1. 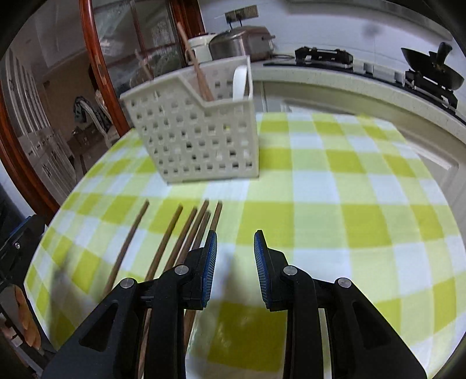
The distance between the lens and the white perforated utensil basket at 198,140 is 20 cm.
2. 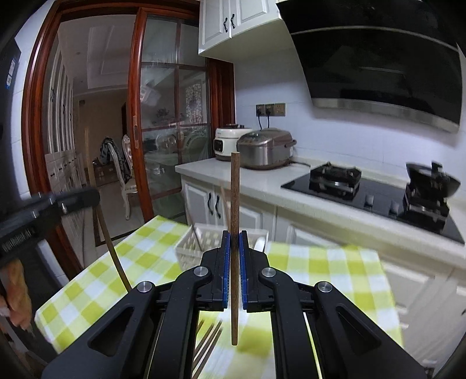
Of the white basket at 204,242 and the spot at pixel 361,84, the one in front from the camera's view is the white basket at 204,242.
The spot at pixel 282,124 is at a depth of 117 cm.
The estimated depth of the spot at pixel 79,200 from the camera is 11 cm.
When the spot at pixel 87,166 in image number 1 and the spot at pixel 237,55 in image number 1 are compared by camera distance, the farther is the spot at pixel 87,166 in image number 1.
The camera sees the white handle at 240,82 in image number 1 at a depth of 19 cm.
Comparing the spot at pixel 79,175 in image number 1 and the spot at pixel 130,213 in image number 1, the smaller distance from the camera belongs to the spot at pixel 130,213 in image number 1.
